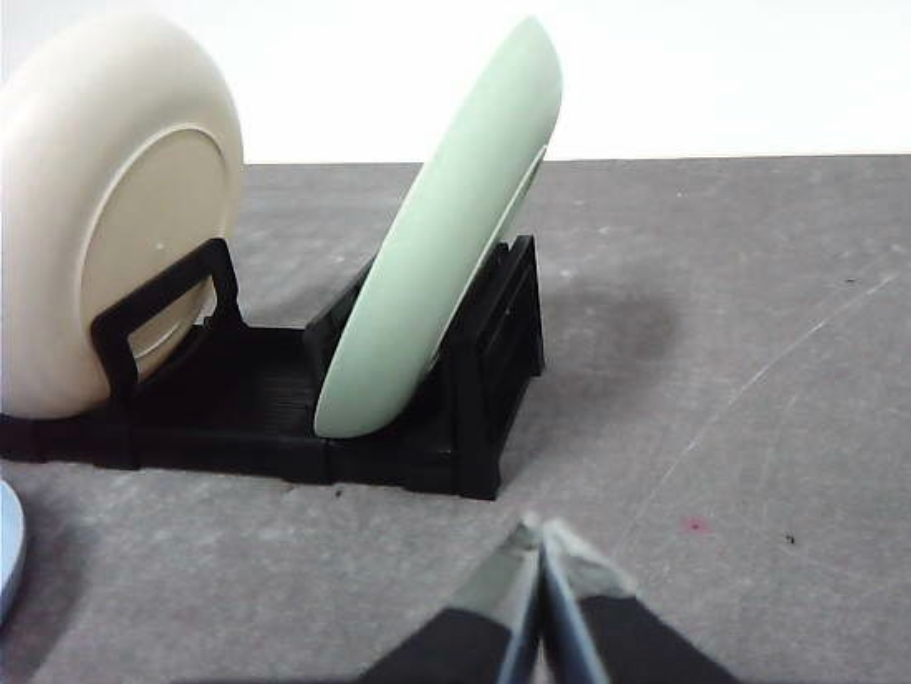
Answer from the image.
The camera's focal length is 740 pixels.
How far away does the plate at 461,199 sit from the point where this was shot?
About 9.7in from the camera.
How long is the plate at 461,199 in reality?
Around 6.8in, longest side.
